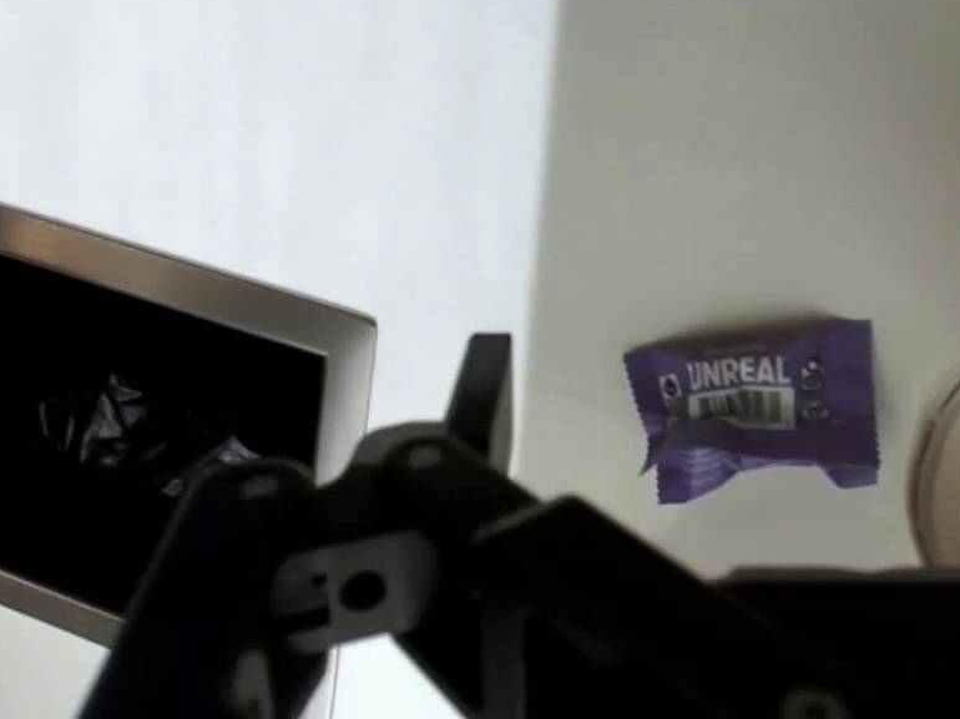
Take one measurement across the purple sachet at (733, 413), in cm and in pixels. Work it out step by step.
Real size ≈ 6.7 cm
Opposite edges: (642, 421), (872, 401)
Size in the image = sqrt((872 - 642)^2 + (421 - 401)^2) = 231 px
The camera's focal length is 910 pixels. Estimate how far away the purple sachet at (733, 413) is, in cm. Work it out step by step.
Depth = focal length * real size / size in the image = 910 * 6.7 / 231 = 26.4 cm
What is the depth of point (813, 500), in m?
0.285
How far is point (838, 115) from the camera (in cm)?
24.9
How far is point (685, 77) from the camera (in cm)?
25.7
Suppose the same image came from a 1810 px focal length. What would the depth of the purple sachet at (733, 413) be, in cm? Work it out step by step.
Depth = focal length * real size / size in the image = 1810 * 6.7 / 231 = 52.5 cm
